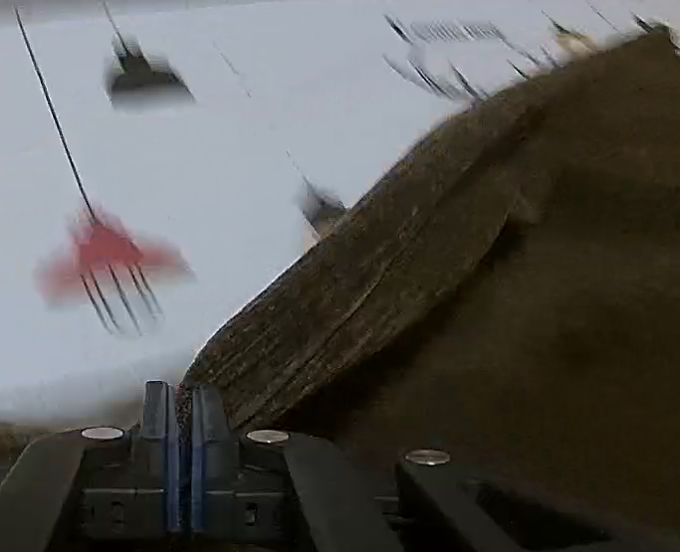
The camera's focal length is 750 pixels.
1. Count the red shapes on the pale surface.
There is one red shape on the pale surface.
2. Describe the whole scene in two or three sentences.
A black gripper is pinching the edge of a dark brown piece of fabric. Behind it is a pale surface decorated with red and dark shapes and thin lines. The background is blurred, as if the camera or the surface was moving.
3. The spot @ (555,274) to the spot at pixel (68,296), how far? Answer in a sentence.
A straight line from the spot @ (555,274) to the spot at pixel (68,296) would be 26.7 centimetres long.
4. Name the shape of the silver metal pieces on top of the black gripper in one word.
Round
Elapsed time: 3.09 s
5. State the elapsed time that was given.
3.09 seconds
